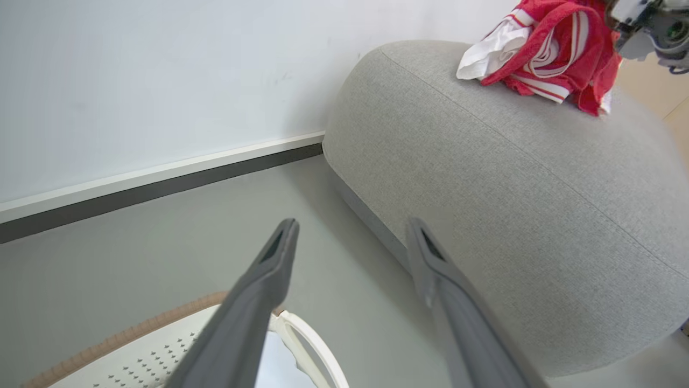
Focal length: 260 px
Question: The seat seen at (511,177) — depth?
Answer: ~30.5 cm

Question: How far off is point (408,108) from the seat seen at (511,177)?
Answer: ~16.3 cm

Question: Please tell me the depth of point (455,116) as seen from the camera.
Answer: ~34.0 cm

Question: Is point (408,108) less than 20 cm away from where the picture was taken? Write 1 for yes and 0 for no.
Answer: 0

